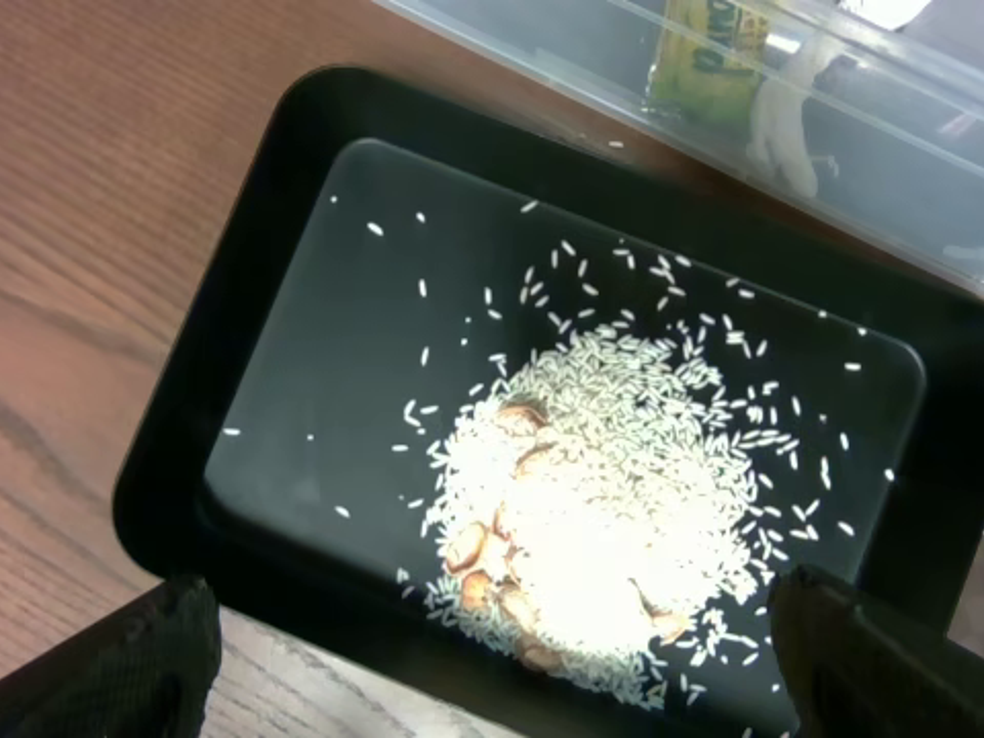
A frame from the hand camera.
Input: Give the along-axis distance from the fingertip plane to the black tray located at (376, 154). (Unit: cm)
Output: 20.7 cm.
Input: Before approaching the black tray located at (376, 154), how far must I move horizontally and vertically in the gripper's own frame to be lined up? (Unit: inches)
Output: Left: 1.8 in / up: 1.3 in.
